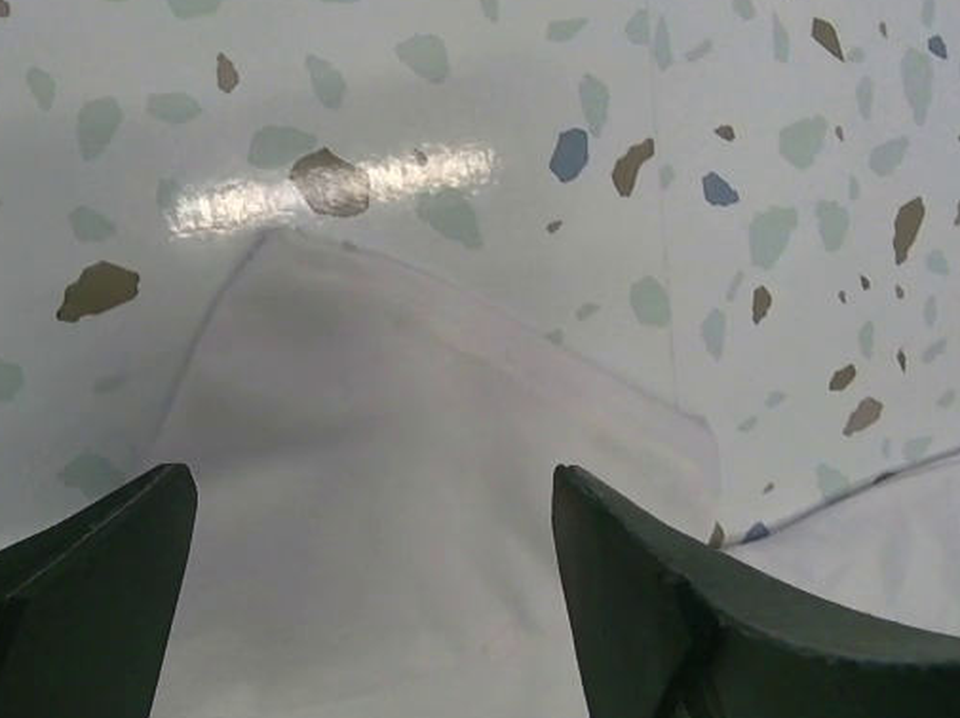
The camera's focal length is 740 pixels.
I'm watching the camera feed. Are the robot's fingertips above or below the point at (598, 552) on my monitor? Above
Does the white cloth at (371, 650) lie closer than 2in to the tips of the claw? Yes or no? No
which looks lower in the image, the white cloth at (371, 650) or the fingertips The white cloth at (371, 650)
